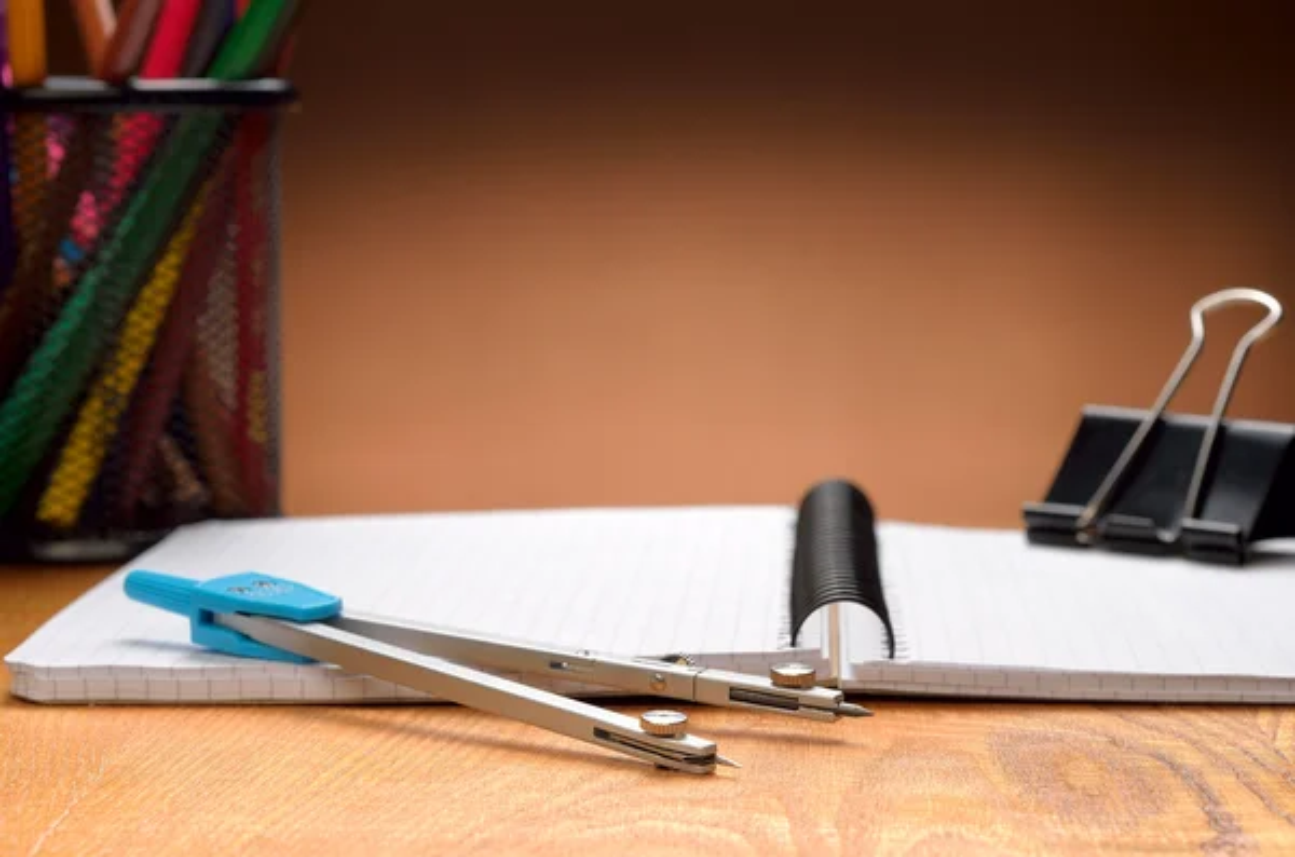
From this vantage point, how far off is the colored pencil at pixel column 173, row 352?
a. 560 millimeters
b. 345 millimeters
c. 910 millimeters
a
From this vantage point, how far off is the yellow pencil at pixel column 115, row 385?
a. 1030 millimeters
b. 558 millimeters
b
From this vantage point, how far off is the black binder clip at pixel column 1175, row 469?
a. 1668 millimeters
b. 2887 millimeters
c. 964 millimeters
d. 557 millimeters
d
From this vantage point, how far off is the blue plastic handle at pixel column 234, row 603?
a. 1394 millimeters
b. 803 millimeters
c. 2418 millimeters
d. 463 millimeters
d
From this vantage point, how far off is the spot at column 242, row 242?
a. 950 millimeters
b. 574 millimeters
b
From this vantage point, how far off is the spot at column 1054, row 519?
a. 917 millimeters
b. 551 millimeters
b
